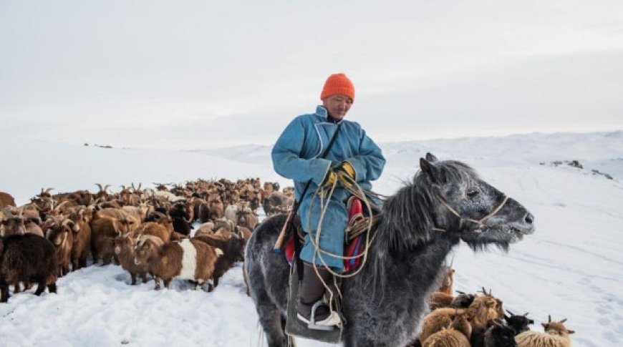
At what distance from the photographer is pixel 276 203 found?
1769cm

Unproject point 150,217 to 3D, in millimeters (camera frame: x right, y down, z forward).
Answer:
(-5158, 1395, 12234)

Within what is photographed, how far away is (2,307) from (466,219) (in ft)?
24.3

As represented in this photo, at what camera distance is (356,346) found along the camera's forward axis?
2826mm

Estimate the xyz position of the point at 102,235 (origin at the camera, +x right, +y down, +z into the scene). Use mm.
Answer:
(-5186, 1530, 9516)

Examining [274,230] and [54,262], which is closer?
[274,230]

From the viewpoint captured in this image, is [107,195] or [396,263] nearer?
[396,263]

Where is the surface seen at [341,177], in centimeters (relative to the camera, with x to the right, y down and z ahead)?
(22, 3, 289)

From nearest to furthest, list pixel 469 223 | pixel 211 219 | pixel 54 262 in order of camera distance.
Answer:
pixel 469 223
pixel 54 262
pixel 211 219

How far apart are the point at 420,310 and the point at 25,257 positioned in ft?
22.9

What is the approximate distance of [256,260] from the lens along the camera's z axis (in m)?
3.86

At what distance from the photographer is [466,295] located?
610 centimetres

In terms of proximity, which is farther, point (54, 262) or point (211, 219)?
point (211, 219)

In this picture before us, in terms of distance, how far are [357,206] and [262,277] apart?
4.62 ft

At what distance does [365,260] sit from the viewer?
2.84m

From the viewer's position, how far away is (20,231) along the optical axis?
7.58m

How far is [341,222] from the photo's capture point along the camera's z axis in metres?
2.90

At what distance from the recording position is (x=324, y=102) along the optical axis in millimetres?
3258

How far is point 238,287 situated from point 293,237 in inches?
215

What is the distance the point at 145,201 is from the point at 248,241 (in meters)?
14.0

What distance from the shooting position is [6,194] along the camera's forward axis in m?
16.3

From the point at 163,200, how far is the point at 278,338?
548 inches

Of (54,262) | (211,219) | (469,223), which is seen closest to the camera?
(469,223)
